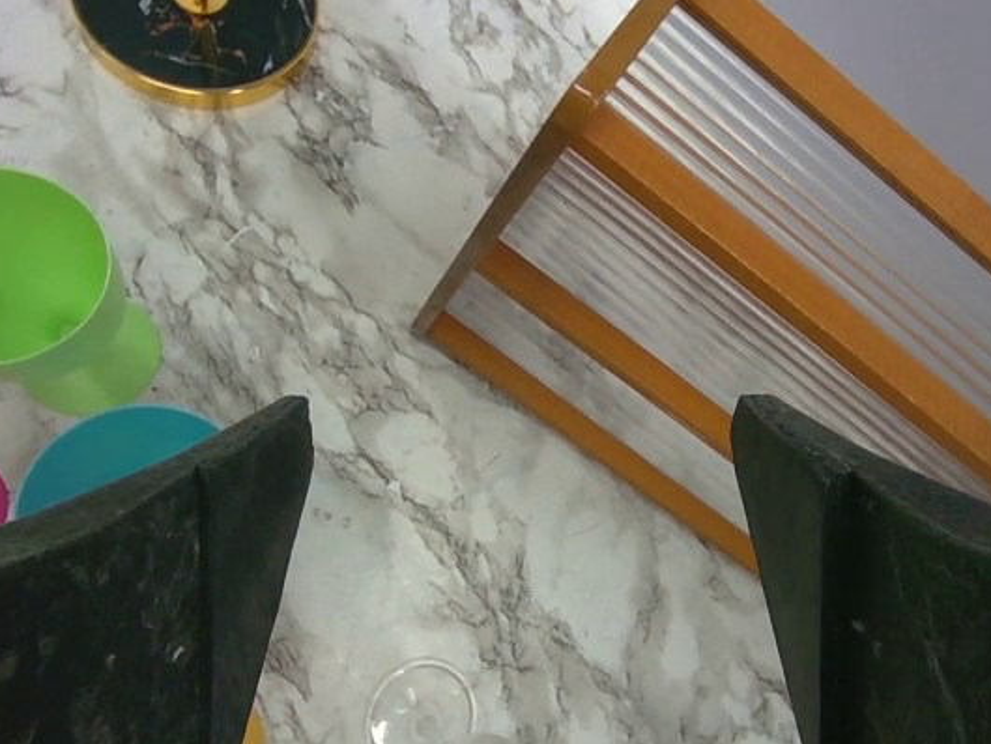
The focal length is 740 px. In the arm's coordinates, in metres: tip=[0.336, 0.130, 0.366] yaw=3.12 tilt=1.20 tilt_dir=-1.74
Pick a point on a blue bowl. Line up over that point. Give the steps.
Blue bowl: pixel (114, 443)
Where the gripper would land: (346, 499)
Error right in the picture ≈ -0.105 m
Error up in the picture ≈ 0.012 m
Picture right, in the arm's axes = (cos(yaw), sin(yaw)) = (cos(3.12), sin(3.12)) = (-1.000, 0.022)
Picture up, in the arm's axes = (-sin(yaw), cos(yaw)) = (-0.022, -1.000)
Move = error right × picture right + error up × picture up = -0.105 × (-1.000, 0.022) + 0.012 × (-0.022, -1.000) = (0.105, -0.014) m
New position = tip + move = (0.336, 0.130) + (0.105, -0.014) = (0.441, 0.116) m
Length of the move = √(0.105² + (-0.014)²) = 0.106 m
Lined up before moving (within 0.02 m)? 0.106 ≥ 0.02, so no
